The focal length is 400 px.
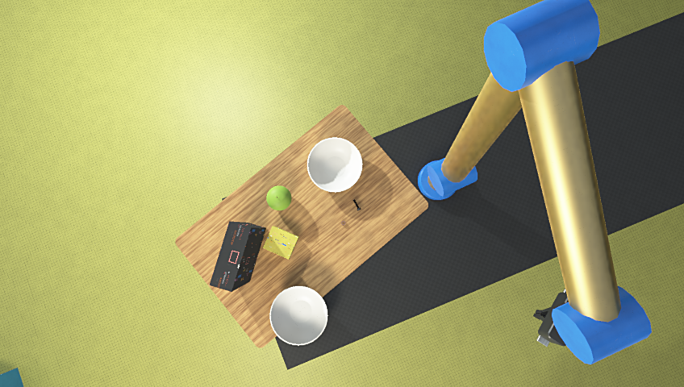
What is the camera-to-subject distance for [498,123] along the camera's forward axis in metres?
0.674

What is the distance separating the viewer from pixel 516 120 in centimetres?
126.0

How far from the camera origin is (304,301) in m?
1.208

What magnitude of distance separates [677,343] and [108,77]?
3.181 metres

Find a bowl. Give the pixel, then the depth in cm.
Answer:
(335, 164), 124.4 cm

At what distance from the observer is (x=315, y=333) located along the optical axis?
1.167 metres

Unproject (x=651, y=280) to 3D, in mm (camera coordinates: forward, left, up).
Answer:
(2010, -1547, -434)

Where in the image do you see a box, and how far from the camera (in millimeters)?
(281, 242), 1201 millimeters

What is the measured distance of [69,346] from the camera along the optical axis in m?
1.991

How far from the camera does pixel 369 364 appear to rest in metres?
1.979

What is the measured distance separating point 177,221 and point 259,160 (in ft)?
1.695

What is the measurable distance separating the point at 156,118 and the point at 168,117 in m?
0.059

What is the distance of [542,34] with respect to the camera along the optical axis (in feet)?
1.535

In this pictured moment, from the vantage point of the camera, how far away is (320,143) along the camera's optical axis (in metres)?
1.206

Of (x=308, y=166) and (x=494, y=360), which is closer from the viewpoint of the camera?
(x=308, y=166)

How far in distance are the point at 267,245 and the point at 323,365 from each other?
105.1cm

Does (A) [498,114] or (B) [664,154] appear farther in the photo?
(B) [664,154]

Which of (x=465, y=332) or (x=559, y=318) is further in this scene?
(x=465, y=332)

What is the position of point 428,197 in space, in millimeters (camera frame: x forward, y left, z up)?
(1221, -263, -11)
